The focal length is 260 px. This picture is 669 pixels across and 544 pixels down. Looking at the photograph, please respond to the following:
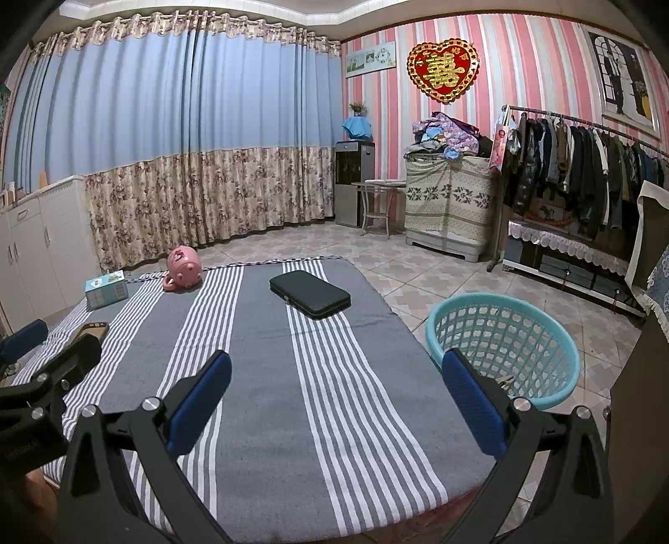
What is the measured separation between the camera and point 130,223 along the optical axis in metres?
1.710

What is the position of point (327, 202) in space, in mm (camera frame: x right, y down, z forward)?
(-103, -900, 3127)

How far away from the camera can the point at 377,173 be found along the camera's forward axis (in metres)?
2.854

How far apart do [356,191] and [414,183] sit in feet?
2.813

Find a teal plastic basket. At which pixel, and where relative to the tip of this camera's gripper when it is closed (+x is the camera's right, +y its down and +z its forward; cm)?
[504,345], offset (31.1, 9.5, 26.0)

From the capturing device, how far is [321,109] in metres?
2.665

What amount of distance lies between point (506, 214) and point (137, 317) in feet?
7.753

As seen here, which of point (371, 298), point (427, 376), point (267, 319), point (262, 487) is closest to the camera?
point (262, 487)

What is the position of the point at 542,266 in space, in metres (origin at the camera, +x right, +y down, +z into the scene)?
(1.588, -0.061, 1.501)

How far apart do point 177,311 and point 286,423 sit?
30.3 cm

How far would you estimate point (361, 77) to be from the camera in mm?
2508

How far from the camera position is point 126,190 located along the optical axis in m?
1.594

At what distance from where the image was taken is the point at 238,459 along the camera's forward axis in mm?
164

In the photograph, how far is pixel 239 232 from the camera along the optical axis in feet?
8.435

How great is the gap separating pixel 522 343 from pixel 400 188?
95.03 inches

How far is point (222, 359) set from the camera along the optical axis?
0.321ft

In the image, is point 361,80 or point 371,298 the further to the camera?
point 361,80
